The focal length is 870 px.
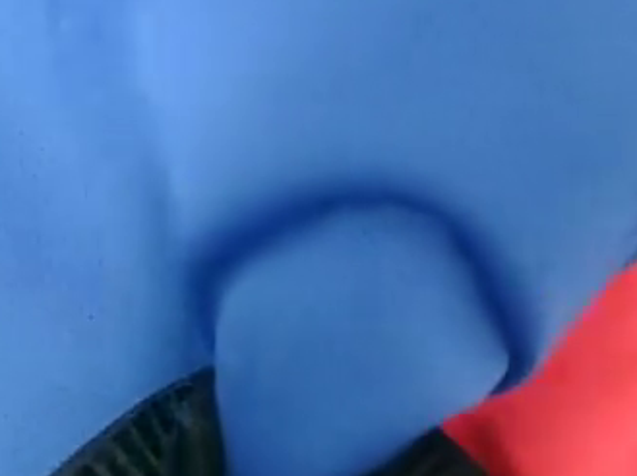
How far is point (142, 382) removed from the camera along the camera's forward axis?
0.15 m

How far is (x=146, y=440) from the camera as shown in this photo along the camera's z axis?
11.4 cm

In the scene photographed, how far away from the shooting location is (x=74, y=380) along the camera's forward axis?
0.504ft

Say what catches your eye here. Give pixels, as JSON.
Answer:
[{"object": "blue shirt", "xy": [90, 86]}]

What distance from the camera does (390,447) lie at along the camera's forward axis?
11.8 cm

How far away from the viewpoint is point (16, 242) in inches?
5.94
